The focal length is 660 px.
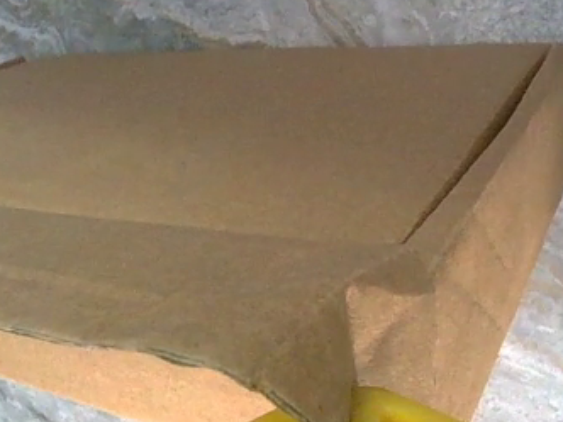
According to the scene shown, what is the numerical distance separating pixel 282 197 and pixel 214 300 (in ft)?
0.174

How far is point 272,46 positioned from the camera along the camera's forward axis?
311 mm

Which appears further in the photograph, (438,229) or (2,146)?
(2,146)

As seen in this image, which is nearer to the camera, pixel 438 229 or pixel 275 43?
pixel 438 229

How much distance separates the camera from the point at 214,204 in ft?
0.478

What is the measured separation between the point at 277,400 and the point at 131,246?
1.92 inches

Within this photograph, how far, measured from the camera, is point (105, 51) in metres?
0.355

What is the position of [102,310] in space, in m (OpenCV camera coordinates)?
(-0.025, 0.014, 0.095)

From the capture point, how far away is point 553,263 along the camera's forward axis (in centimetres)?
27.7

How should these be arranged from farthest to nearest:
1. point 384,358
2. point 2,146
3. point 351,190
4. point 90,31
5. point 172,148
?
point 90,31
point 2,146
point 172,148
point 351,190
point 384,358

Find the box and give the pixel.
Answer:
(221, 131)

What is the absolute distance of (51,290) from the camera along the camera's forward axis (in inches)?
4.09

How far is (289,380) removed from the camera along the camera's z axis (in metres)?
0.078

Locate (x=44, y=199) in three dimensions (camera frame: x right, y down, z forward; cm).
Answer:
(-5.6, -0.3, 16.3)

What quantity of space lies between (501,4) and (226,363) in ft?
0.748

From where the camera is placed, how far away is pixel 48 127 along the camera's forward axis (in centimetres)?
22.1

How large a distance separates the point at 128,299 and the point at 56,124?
0.462 ft

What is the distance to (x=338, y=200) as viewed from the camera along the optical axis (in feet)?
0.452
